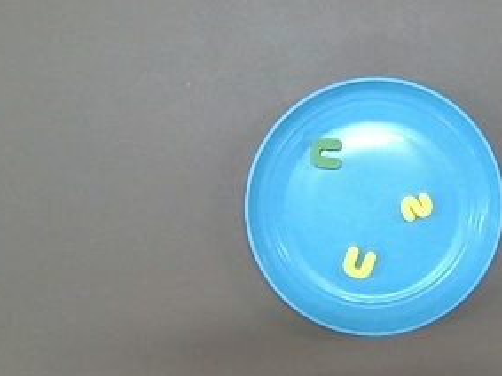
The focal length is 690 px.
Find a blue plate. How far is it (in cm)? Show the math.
Pixel: (375, 187)
Edges: (375, 78), (375, 334)
Apparent size = 334 − 78 = 256 px
Actual size ≈ 19.6 cm
Distance from the camera = focal length × actual size ÷ apparent size = 690 × 19.6 ÷ 256 = 52.8 cm
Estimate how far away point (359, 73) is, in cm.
53.4
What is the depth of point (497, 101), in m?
0.537
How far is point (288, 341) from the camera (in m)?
0.561
